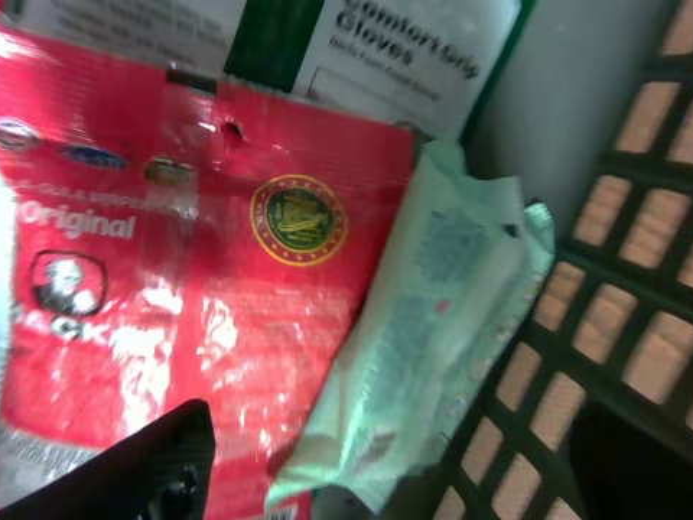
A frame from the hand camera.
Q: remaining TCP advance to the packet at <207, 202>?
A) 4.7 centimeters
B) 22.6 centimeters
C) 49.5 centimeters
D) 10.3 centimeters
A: A)
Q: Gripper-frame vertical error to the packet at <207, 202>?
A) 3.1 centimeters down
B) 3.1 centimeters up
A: B)
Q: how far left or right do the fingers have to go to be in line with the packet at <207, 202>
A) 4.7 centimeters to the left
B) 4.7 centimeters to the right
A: A)
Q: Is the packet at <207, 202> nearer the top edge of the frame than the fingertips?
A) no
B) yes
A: B)
